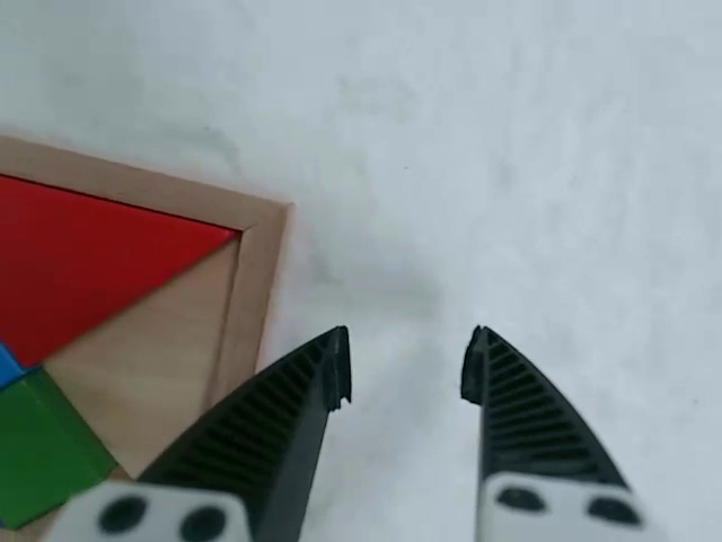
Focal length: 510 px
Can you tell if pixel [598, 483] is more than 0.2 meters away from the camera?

no

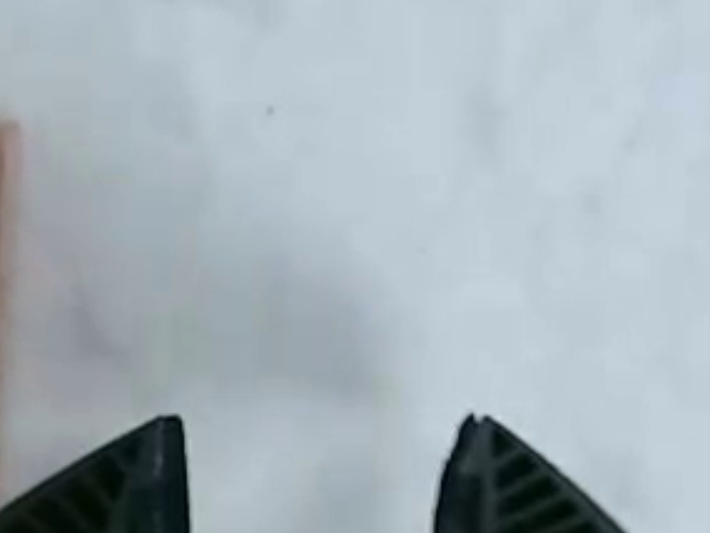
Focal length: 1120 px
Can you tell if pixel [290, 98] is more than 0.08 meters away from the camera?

yes

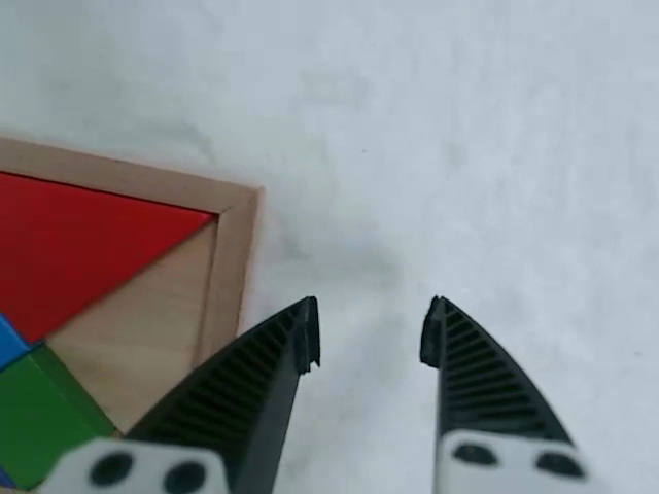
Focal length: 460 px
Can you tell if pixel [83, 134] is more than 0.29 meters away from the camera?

no

